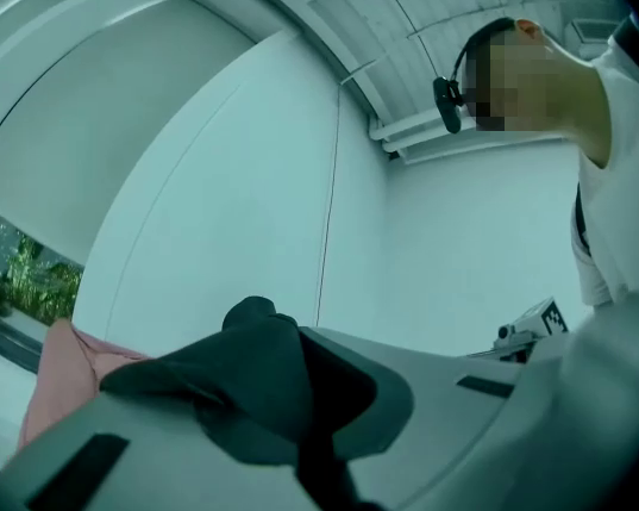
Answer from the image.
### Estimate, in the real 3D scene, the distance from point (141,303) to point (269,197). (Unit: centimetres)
About 52.7 centimetres

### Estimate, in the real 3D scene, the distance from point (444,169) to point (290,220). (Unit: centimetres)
About 149.4 centimetres

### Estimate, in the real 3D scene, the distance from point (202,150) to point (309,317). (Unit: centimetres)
About 75.8 centimetres

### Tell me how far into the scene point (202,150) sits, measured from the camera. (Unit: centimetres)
About 42.3 centimetres

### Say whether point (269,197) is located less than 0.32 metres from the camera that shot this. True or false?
False

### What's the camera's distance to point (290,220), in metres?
About 0.696 metres

